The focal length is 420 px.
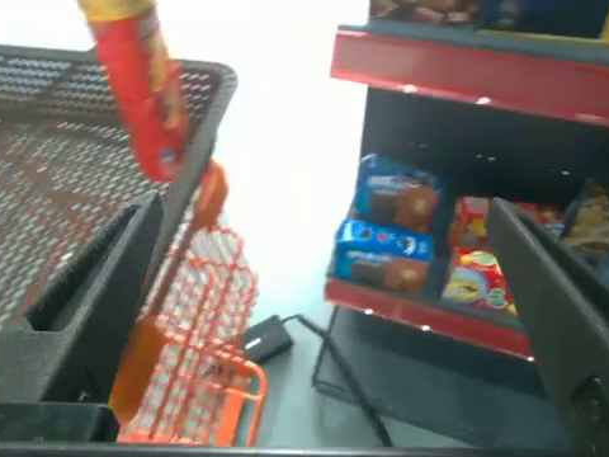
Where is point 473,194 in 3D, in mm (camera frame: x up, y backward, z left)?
(55, -708, -280)

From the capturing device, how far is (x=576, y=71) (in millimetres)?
331

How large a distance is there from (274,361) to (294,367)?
5.8 cm

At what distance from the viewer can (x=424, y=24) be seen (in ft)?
1.193

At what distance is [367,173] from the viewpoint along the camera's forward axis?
0.700 metres

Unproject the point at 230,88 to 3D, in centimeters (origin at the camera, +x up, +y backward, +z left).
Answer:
(14.0, -42.1, 7.4)

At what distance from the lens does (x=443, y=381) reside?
100.6 cm

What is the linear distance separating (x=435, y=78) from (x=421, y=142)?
0.388 metres

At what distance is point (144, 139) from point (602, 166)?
0.620 m

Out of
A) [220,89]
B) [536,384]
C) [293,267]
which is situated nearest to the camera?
[220,89]

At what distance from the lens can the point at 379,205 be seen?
722 millimetres

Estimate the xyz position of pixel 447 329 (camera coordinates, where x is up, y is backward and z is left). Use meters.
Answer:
(-0.160, -0.671, -0.226)

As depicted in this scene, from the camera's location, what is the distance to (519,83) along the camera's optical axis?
34.6cm

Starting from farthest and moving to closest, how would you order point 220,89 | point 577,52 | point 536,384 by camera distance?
point 536,384
point 220,89
point 577,52

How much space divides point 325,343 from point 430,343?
0.859ft

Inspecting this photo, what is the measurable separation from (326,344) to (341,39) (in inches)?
32.70

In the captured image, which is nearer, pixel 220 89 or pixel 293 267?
pixel 220 89

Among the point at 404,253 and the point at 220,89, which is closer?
the point at 220,89

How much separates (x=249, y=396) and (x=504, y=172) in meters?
0.734

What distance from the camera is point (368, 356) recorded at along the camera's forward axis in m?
1.043

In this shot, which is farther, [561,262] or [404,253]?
[404,253]

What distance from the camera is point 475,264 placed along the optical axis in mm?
592

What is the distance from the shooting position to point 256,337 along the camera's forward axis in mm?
1144
